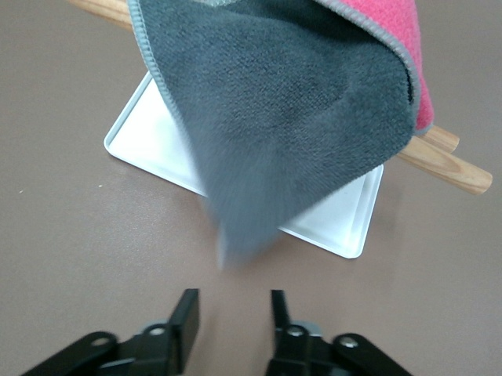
Question: In this image, how far are the gripper's fingertips from the towel at (292, 95)?
[A] 11 centimetres [B] 23 centimetres [C] 8 centimetres [D] 16 centimetres
Answer: A

